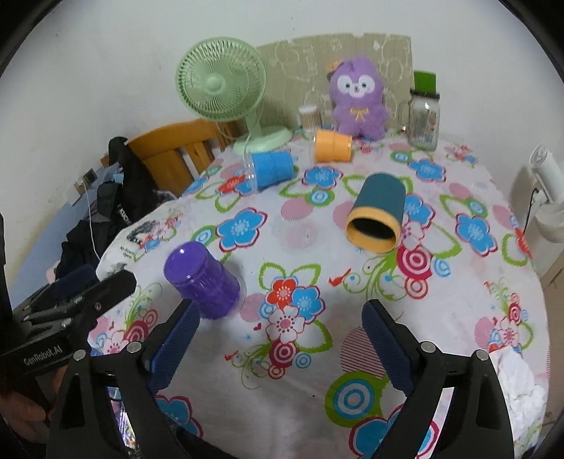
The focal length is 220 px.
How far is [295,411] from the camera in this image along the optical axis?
0.153 m

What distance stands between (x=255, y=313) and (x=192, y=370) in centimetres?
10.3

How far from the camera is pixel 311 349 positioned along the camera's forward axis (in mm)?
194

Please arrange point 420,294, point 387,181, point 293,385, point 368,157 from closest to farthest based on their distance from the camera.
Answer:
point 293,385 < point 420,294 < point 387,181 < point 368,157

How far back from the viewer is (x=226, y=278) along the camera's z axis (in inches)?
8.87

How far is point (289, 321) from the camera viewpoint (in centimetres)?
22.0

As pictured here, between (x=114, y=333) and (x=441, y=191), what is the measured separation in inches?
23.25

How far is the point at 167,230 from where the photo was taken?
0.391 meters

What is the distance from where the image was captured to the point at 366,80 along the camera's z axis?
37.9 centimetres

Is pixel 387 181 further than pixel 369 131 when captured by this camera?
No

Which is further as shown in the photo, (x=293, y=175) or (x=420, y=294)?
(x=293, y=175)

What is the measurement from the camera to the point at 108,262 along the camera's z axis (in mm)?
497

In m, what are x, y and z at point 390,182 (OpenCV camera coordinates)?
(0.145, -0.077, 0.253)

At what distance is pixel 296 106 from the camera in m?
0.551

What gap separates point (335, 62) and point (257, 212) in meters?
0.447

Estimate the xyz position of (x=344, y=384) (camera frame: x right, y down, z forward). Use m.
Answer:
(0.058, 0.131, 0.162)

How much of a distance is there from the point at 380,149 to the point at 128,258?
2.255ft
